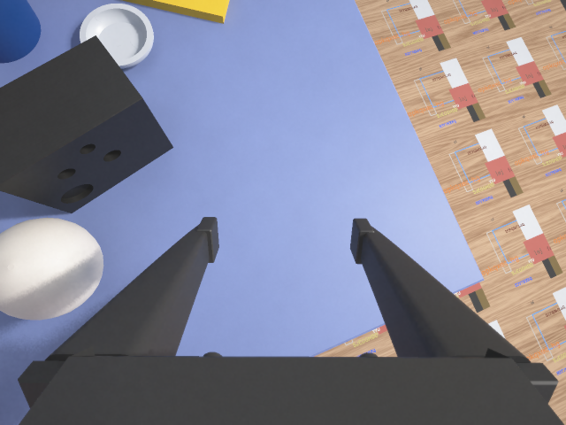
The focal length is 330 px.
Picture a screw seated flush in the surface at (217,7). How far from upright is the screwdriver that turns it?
Roughly 0°
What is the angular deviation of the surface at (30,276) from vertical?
Roughly 68°
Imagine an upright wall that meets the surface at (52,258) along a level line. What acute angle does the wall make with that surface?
Roughly 54°
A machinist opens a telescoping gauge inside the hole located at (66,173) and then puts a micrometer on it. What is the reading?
Roughly 0.01 m
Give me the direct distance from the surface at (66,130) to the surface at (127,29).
Roughly 0.15 m
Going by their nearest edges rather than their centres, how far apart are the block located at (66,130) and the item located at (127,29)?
Roughly 0.03 m
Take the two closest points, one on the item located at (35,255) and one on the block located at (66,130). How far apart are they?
Roughly 0.01 m
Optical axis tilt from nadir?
Roughly 11°
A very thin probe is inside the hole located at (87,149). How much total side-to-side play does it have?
Roughly 0.01 m
